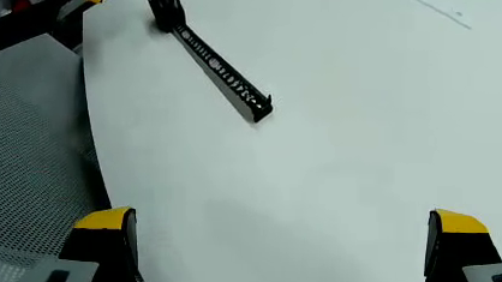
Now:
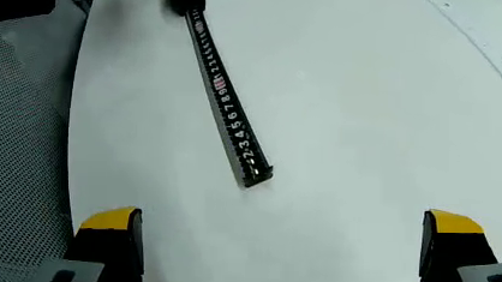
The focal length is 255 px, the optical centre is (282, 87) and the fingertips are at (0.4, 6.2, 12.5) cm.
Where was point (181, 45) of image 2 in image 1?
[174, 53]
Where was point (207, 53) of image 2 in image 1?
[200, 51]
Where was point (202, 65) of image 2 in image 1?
[200, 60]
